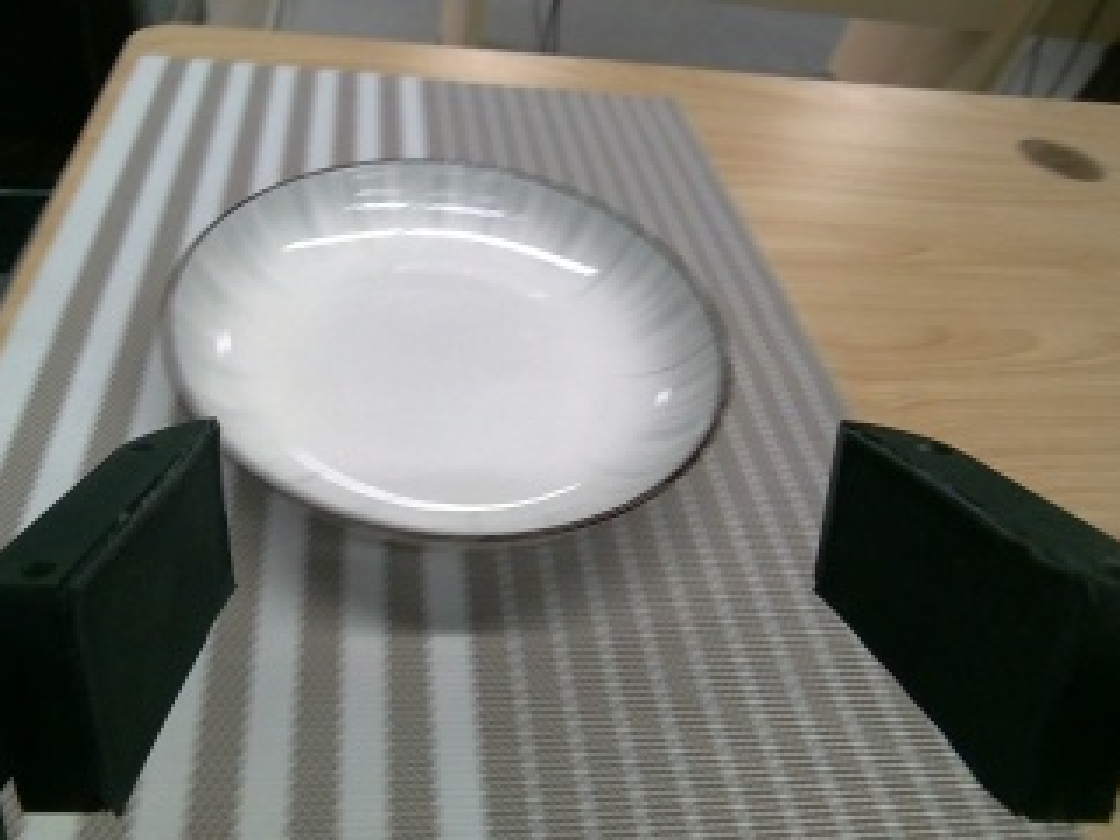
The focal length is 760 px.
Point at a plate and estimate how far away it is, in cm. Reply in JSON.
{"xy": [446, 344], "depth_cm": 27.3}
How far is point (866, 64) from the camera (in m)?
2.060
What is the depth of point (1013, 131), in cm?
47.4
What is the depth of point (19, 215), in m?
1.287
